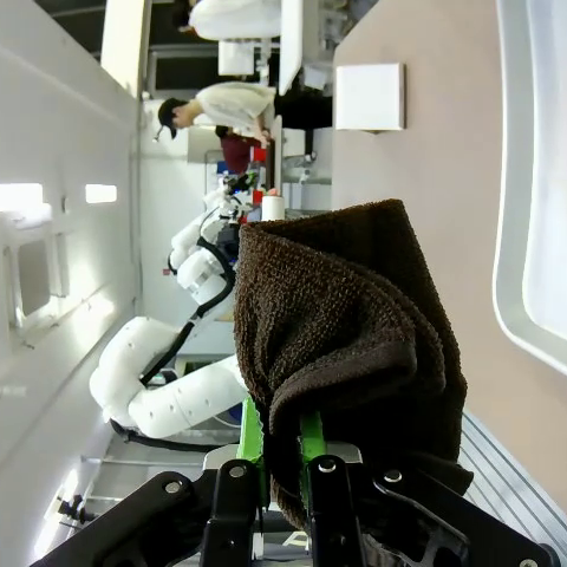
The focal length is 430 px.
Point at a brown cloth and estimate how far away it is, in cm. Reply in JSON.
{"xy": [343, 333], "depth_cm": 12.0}
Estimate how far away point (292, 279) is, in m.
0.12
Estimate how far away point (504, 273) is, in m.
0.34
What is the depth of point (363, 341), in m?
0.12
